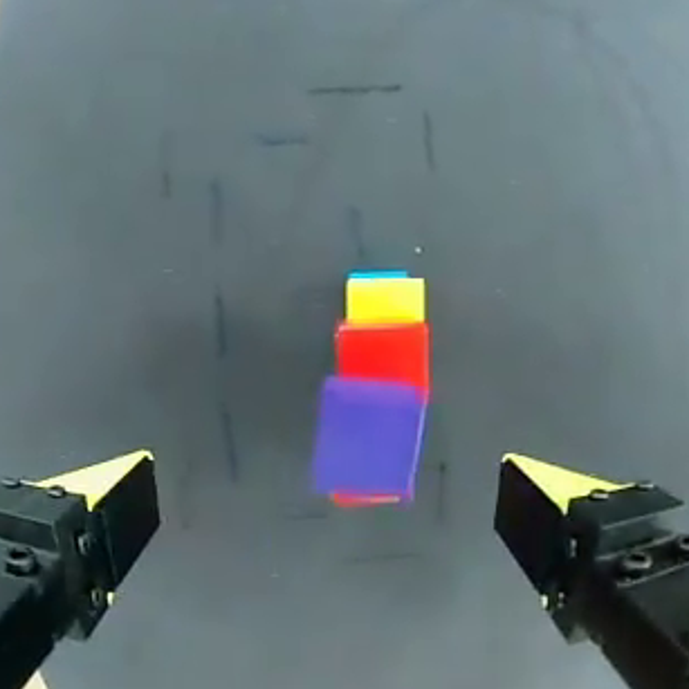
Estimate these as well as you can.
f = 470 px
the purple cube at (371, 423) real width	3.6 centimeters
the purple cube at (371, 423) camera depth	15.8 centimeters
